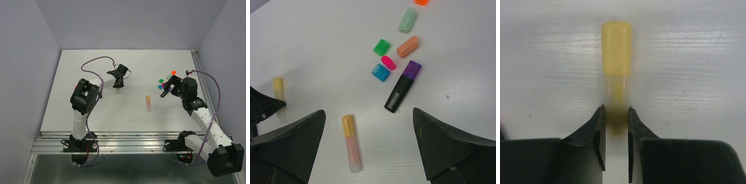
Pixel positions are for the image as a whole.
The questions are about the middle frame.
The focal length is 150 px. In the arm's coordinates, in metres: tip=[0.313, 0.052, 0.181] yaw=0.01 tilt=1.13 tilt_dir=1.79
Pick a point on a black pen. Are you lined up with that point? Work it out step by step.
Black pen: pixel (400, 90)
Where the gripper would land, going straight down: (404, 118)
Offset right in the picture: about -0.001 m
Offset up in the picture: about 0.052 m
Picture right, in the arm's axes = (cos(yaw), sin(yaw)) = (cos(0.01), sin(0.01)) = (1.000, 0.010)
Picture up, in the arm's axes = (-sin(yaw), cos(yaw)) = (-0.010, 1.000)
Move = offset right * picture right + offset up * picture up = -0.001 * (1.000, 0.010) + 0.052 * (-0.010, 1.000) = (-0.002, 0.052) m
Target = tip + move = (0.313, 0.052) + (-0.002, 0.052) = (0.311, 0.104) m
Distance to move = sqrt((-0.002)^2 + 0.052^2) = 0.052 m
Lined up (within 0.02 m)? 0.052 >= 0.02, so no
